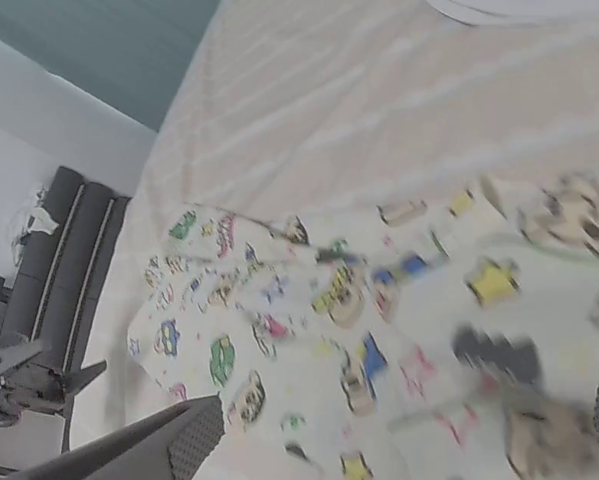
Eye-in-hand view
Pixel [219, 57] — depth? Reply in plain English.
Pixel [219, 57] sits about 831 millimeters away.
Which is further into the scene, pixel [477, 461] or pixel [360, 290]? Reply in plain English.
Pixel [360, 290] is deeper.
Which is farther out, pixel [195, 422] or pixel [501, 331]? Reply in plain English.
It would be pixel [501, 331].
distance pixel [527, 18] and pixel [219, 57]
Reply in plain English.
I'd say 729 millimeters.
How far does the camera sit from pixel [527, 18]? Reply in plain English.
The camera is 234 millimeters from pixel [527, 18].
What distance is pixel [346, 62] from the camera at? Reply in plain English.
Pixel [346, 62] sits about 408 millimeters away.
